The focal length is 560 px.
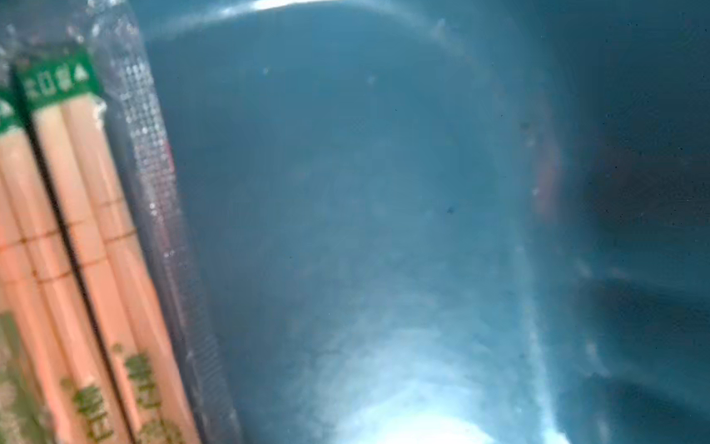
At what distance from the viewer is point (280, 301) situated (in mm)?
91

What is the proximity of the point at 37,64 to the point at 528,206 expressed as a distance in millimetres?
77

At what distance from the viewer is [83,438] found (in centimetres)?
7.5

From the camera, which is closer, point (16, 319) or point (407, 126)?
point (16, 319)

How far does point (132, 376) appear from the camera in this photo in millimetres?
78

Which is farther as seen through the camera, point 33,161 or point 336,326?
point 336,326

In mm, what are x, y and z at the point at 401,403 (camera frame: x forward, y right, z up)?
(97, 7, -29)

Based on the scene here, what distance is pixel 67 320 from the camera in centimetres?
7.4

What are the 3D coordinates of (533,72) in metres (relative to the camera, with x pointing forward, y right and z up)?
(0.093, 0.024, 0.020)

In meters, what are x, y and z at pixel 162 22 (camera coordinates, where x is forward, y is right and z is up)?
(0.081, -0.028, 0.027)

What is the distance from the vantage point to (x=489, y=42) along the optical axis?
92 millimetres

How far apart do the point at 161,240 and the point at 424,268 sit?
43 mm

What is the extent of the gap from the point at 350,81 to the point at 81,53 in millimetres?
40

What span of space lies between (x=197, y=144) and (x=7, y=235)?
1.22 inches

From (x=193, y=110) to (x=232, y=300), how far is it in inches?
1.13

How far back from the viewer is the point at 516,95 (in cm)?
9.5

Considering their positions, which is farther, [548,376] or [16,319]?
[548,376]

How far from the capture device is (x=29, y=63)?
0.072m

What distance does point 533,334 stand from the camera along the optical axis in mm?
102

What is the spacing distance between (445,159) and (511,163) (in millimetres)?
10

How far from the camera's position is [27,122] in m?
0.073
